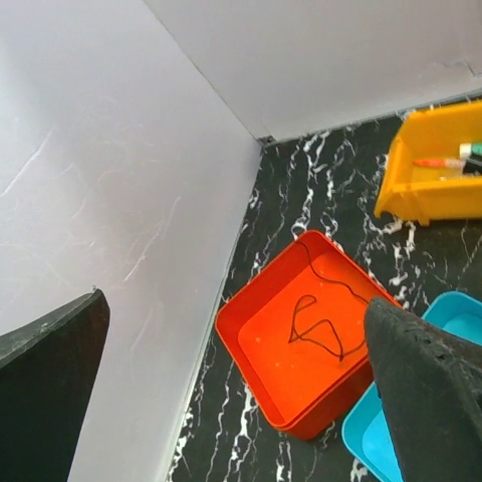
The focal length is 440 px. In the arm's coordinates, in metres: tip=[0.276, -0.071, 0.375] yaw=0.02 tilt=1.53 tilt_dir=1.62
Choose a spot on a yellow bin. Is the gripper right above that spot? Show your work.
Yellow bin: pixel (425, 193)
Going straight down, the gripper lands at: (447, 466)
Offset right in the picture ≈ 0.059 m, after correcting for the viewing angle (in raw pixels, the point is left of the landing spot)
Offset up in the picture ≈ 0.258 m
Picture right, in the arm's axes = (cos(yaw), sin(yaw)) = (cos(0.02), sin(0.02)) = (1.000, 0.020)
Picture up, in the arm's axes = (-sin(yaw), cos(yaw)) = (-0.020, 1.000)
Move = offset right · picture right + offset up · picture up = 0.059 · (1.000, 0.020) + 0.258 · (-0.020, 1.000) = (0.054, 0.259) m
New position = tip + move = (0.276, -0.071) + (0.054, 0.259) = (0.330, 0.188) m
Length of the move = √(0.054² + 0.259²) = 0.265 m
Lined up (within 0.02 m)? 0.265 ≥ 0.02, so no
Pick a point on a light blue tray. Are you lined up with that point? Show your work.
Light blue tray: pixel (457, 313)
Going straight down, the gripper lands at: (447, 466)
Offset right in the picture ≈ 0.049 m
Offset up in the picture ≈ 0.139 m
Picture right, in the arm's axes = (cos(yaw), sin(yaw)) = (cos(0.02), sin(0.02)) = (1.000, 0.020)
Picture up, in the arm's axes = (-sin(yaw), cos(yaw)) = (-0.020, 1.000)
Move = offset right · picture right + offset up · picture up = 0.049 · (1.000, 0.020) + 0.139 · (-0.020, 1.000) = (0.046, 0.140) m
New position = tip + move = (0.276, -0.071) + (0.046, 0.140) = (0.322, 0.069) m
Length of the move = √(0.046² + 0.140²) = 0.147 m
Lined up (within 0.02 m)? 0.147 ≥ 0.02, so no
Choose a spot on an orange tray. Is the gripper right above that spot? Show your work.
Orange tray: pixel (291, 318)
Going straight down, the gripper lands at: (447, 466)
Offset right in the picture ≈ -0.144 m
Offset up in the picture ≈ 0.191 m
Picture right, in the arm's axes = (cos(yaw), sin(yaw)) = (cos(0.02), sin(0.02)) = (1.000, 0.020)
Picture up, in the arm's axes = (-sin(yaw), cos(yaw)) = (-0.020, 1.000)
Move = offset right · picture right + offset up · picture up = -0.144 · (1.000, 0.020) + 0.191 · (-0.020, 1.000) = (-0.148, 0.188) m
New position = tip + move = (0.276, -0.071) + (-0.148, 0.188) = (0.128, 0.117) m
Length of the move = √((-0.148)² + 0.188²) = 0.239 m
Lined up (within 0.02 m)? 0.239 ≥ 0.02, so no
